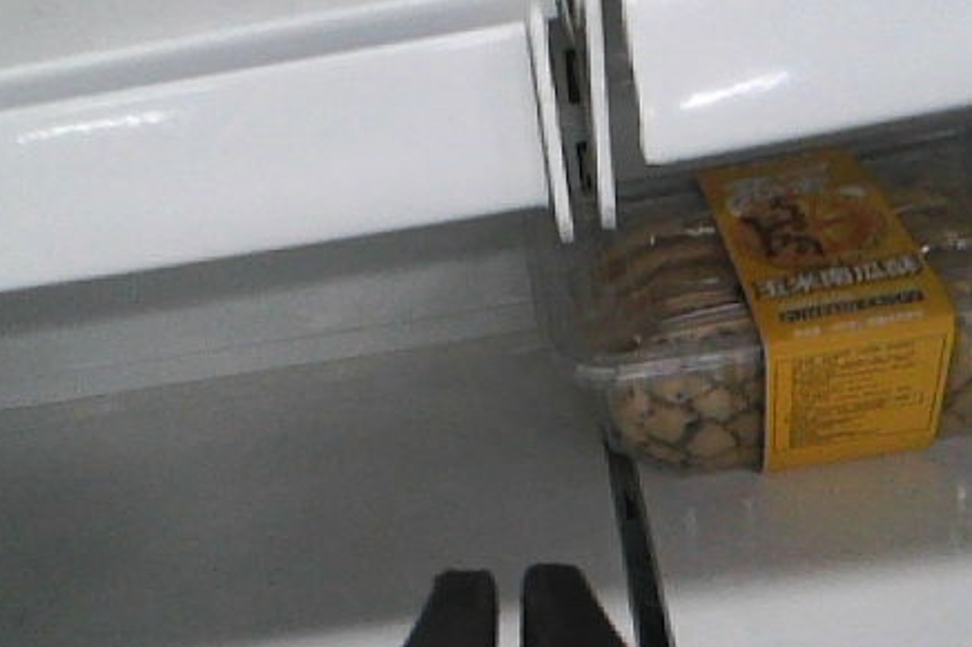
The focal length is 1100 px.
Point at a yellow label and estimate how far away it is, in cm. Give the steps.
Pixel: (850, 308)
Opposite edges: (755, 322), (940, 280)
Span in pixels = sqrt((940 - 755)**2 + (322 - 280)**2) = 190 px
True span ~ 7.4 cm
Distance = focal length * true span / span in pixels = 1100 * 7.4 / 190 = 42.8 cm
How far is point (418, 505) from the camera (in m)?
0.527
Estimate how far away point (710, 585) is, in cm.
45.3
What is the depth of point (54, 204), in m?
0.180
